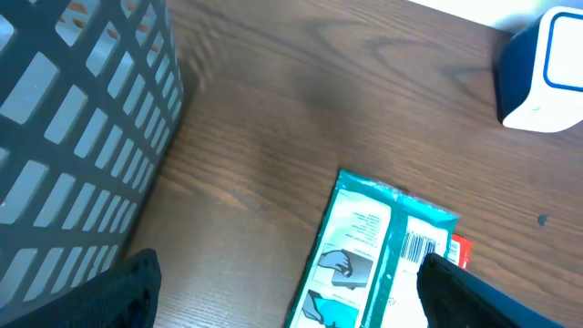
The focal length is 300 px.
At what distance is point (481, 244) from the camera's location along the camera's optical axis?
33.2 centimetres

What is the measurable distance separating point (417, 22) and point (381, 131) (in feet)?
0.605

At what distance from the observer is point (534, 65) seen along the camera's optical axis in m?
0.329

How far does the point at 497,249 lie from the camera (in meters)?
0.333

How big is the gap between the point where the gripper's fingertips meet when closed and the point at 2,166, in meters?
0.110

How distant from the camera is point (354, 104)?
1.196ft

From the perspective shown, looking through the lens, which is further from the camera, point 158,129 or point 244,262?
point 244,262

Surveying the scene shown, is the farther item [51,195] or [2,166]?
[51,195]

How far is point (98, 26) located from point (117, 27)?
15mm

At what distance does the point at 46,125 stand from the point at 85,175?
0.149ft

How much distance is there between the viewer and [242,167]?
32.5cm

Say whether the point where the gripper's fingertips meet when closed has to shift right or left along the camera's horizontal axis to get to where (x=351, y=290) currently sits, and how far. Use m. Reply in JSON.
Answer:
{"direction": "right", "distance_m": 0.056}

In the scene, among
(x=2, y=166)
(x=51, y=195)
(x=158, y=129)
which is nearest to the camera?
(x=2, y=166)

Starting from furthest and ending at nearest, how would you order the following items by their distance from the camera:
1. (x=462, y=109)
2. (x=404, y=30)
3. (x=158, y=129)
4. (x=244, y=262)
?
1. (x=404, y=30)
2. (x=462, y=109)
3. (x=244, y=262)
4. (x=158, y=129)

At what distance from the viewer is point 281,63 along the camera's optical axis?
1.210ft

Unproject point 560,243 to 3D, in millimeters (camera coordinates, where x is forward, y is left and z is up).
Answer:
(344, -313, -93)

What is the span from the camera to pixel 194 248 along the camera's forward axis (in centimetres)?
29.5

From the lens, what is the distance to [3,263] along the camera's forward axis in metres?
0.121

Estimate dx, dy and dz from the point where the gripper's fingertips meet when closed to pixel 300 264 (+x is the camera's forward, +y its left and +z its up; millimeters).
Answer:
(208, -7, -69)

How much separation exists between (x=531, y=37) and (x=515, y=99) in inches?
2.79

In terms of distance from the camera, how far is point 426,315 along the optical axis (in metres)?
0.092

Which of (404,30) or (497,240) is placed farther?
(404,30)

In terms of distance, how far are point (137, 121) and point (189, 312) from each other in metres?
0.187

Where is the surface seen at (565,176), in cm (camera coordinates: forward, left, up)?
(37.1, -34.4, -1.5)

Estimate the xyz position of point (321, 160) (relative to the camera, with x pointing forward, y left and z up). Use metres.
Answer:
(0.338, -0.031, 0.004)

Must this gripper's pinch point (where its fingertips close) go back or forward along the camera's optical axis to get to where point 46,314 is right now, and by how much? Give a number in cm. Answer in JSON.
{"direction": "back", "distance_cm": 3.8}

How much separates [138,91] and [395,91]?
0.986ft
